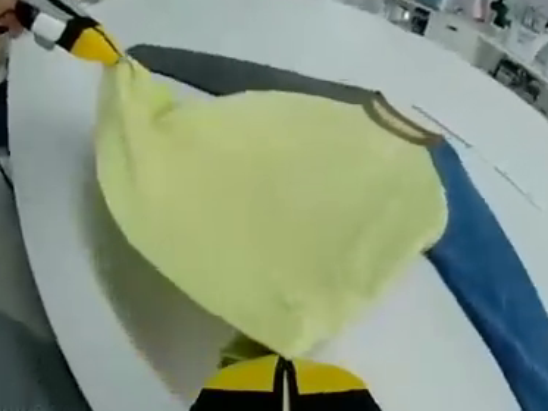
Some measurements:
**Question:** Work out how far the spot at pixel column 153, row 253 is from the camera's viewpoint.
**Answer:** around 22.8 cm

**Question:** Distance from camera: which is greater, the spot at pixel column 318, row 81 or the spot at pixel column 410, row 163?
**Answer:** the spot at pixel column 318, row 81

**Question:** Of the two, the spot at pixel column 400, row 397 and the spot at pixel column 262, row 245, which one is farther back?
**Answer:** the spot at pixel column 262, row 245

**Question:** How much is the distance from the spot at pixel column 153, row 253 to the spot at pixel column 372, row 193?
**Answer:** around 21.7 cm

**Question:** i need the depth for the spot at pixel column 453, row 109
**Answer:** around 51.4 cm

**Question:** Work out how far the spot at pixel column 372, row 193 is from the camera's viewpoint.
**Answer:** around 30.9 cm

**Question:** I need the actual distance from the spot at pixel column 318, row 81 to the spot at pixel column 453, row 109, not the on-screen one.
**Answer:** around 27.7 cm

